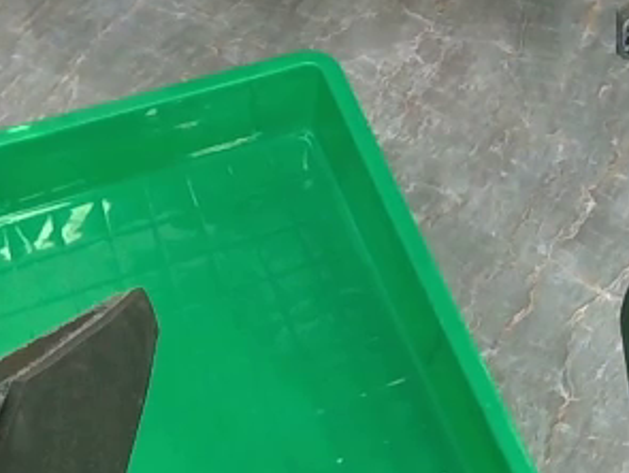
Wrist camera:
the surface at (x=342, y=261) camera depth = 483 millimeters
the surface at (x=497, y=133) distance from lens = 533 millimeters
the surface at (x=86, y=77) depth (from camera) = 544 millimeters
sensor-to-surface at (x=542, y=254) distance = 493 millimeters
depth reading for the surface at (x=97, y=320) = 128 millimeters
